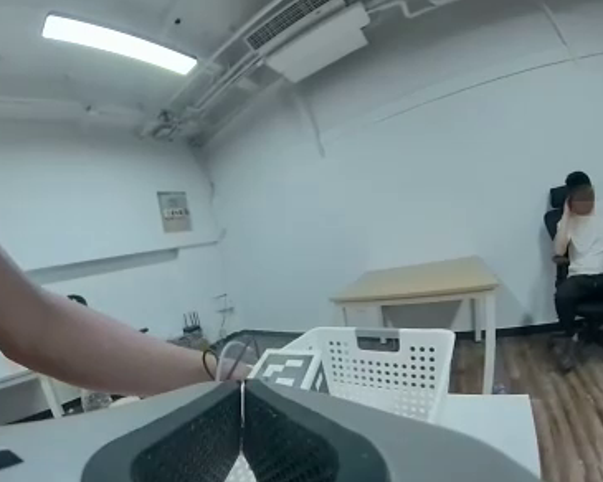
What is the depth value of the spot at pixel x=242, y=291 (feet)? Use a full sentence.

Along the camera's viewing axis, the spot at pixel x=242, y=291 is 11.3ft out.

Is distance camera to the spot at pixel x=445, y=94 smaller than 4.2ft?

No.

Tell me how far into the scene the spot at pixel x=441, y=363 sits, measured from the camera. Report lengths in feet. Use a full sentence.

The photo places the spot at pixel x=441, y=363 at a depth of 1.2ft.

distance from camera to the spot at pixel x=184, y=322 (feet)? Use a full sentence.

The distance between the lens and the spot at pixel x=184, y=322 is 9.2ft.

Camera-to-spot at pixel x=215, y=71 range (feet)? Use a full sentence.

In this image, the depth of the spot at pixel x=215, y=71 is roughly 7.5ft.

